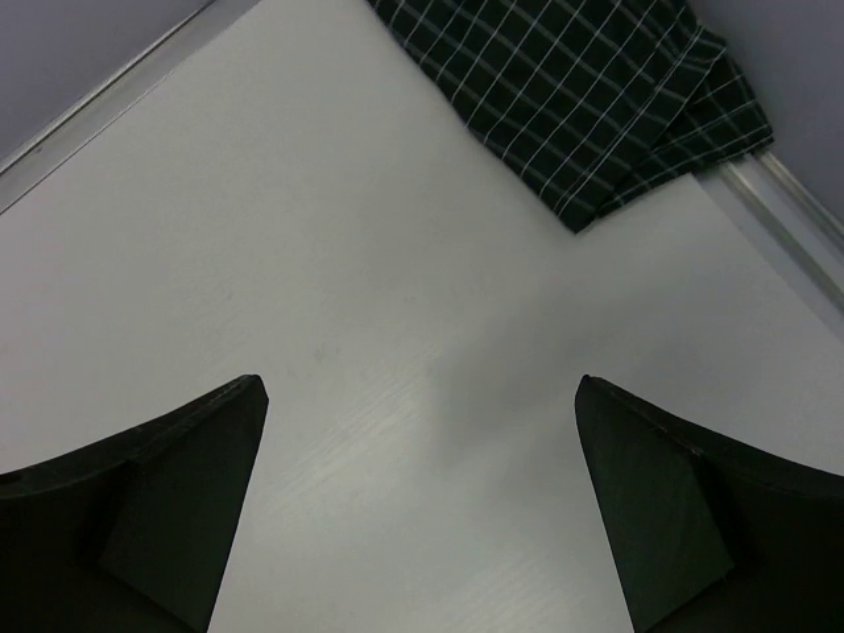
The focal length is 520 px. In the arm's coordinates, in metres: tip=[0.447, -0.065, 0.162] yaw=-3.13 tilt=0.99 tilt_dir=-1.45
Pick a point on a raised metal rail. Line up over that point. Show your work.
Raised metal rail: at (106, 92)
Where the gripper would land: (468, 384)
Offset right in the picture: about -0.273 m
Offset up in the picture: about 0.221 m
Picture right, in the arm's axes = (cos(yaw), sin(yaw)) = (cos(-3.13), sin(-3.13)) = (-1.000, -0.012)
Picture up, in the arm's axes = (-sin(yaw), cos(yaw)) = (0.012, -1.000)
Move = offset right * picture right + offset up * picture up = -0.273 * (-1.000, -0.012) + 0.221 * (0.012, -1.000) = (0.276, -0.218) m
Goal = tip + move = (0.447, -0.065) + (0.276, -0.218) = (0.723, -0.283) m
Distance to move = sqrt(0.276^2 + (-0.218)^2) = 0.352 m
Lined up already (within 0.02 m)? 0.352 >= 0.02, so no
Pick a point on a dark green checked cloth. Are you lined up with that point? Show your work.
Dark green checked cloth: at (580, 92)
Where the gripper would land: (468, 384)
Offset right in the picture: about 0.072 m
Offset up in the picture: about 0.176 m
Picture right, in the arm's axes = (cos(yaw), sin(yaw)) = (cos(-3.13), sin(-3.13)) = (-1.000, -0.012)
Picture up, in the arm's axes = (-sin(yaw), cos(yaw)) = (0.012, -1.000)
Move = offset right * picture right + offset up * picture up = 0.072 * (-1.000, -0.012) + 0.176 * (0.012, -1.000) = (-0.070, -0.177) m
Goal = tip + move = (0.447, -0.065) + (-0.070, -0.177) = (0.377, -0.242) m
Distance to move = sqrt((-0.070)^2 + (-0.177)^2) = 0.190 m
Lined up (within 0.02 m)? 0.190 >= 0.02, so no
